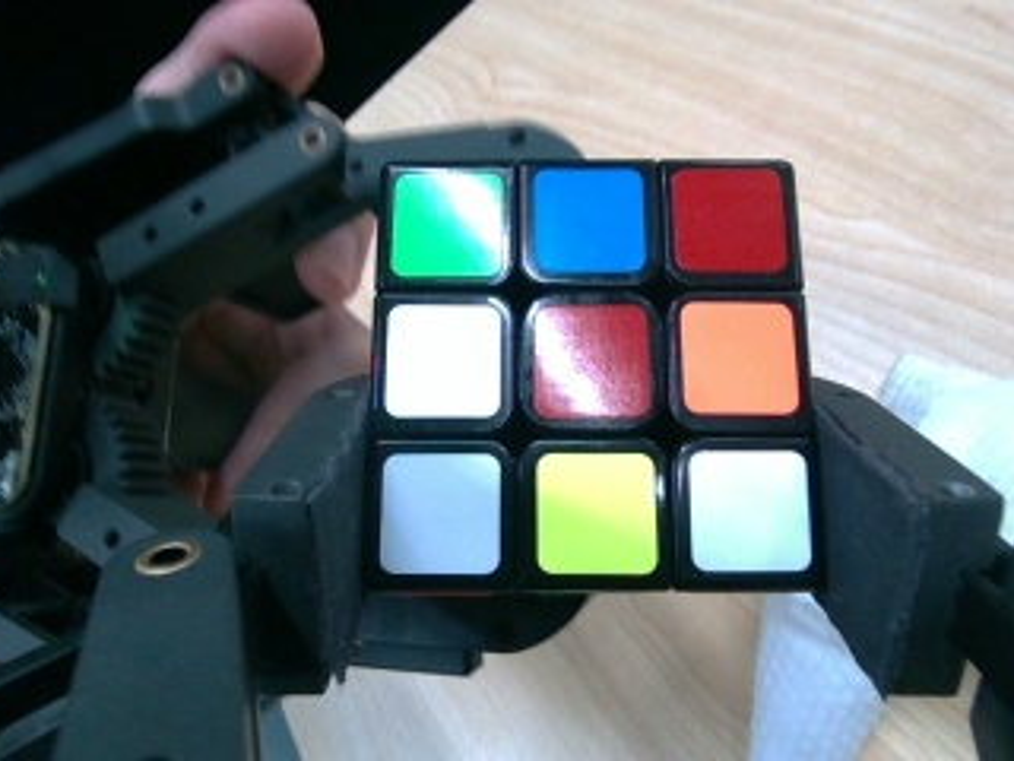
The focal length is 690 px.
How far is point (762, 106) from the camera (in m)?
0.27
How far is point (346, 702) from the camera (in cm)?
22.6
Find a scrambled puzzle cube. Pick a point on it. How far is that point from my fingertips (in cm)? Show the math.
Where the fingertips would meet: at (578, 420), depth: about 11.2 cm
Scrambled puzzle cube: at (594, 432), depth: about 8.5 cm
Ahead = object depth - fingertip depth = 8.5 - 11.2 = -2.7 cm
Right of the fingertips: about 0.0 cm
Down from the fingertips: about 0.0 cm
Straight-line distance = sqrt(ahead^2 + right^2 + down^2) = sqrt((-2.7)^2 + 0.0^2 + 0.0^2) = 2.7 cm
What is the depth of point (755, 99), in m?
0.28
